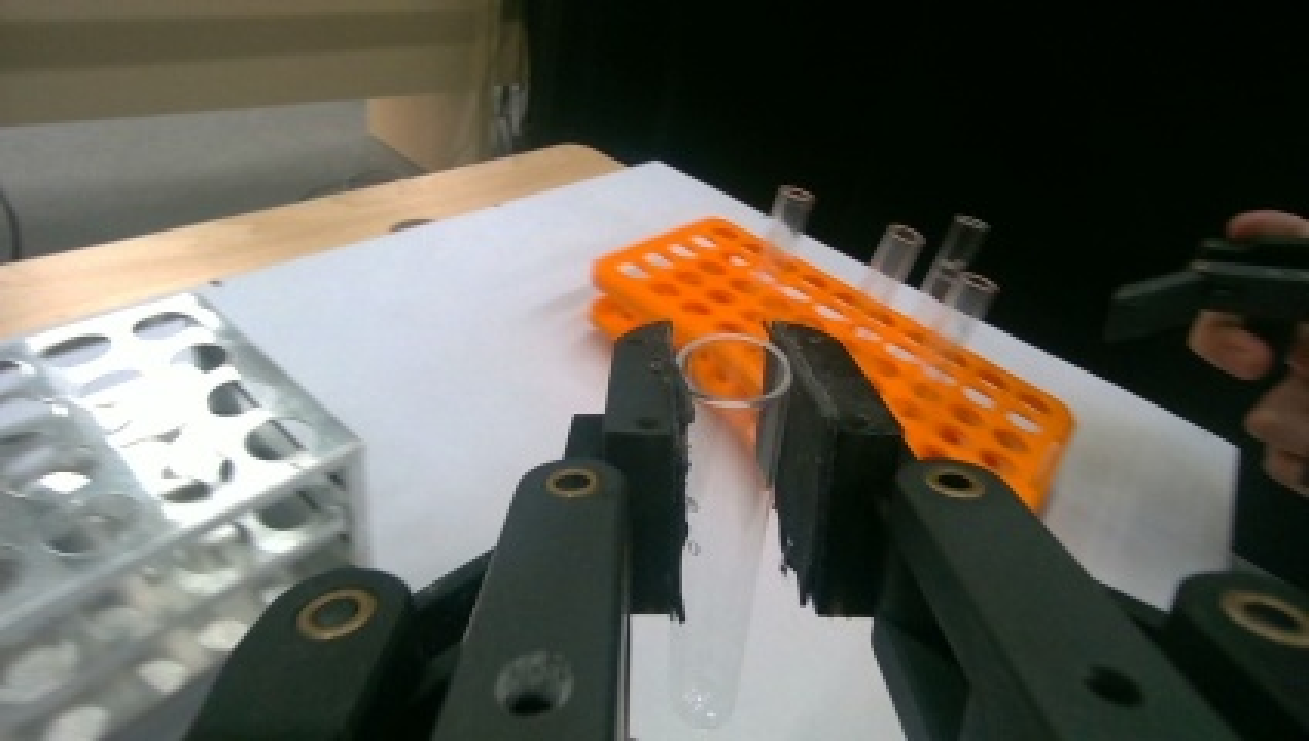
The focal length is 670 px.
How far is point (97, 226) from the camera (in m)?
1.531
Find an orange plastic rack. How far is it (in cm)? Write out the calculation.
Location: (690, 276)
Edge pixels: (608, 253), (1065, 440)
Apparent size = √((1065 − 608)² + (440 − 253)²) = 494 px
Actual size ≈ 25.2 cm
Distance = focal length × actual size ÷ apparent size = 670 × 25.2 ÷ 494 = 34.2 cm
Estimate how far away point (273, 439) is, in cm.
19.6
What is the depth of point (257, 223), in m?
0.457
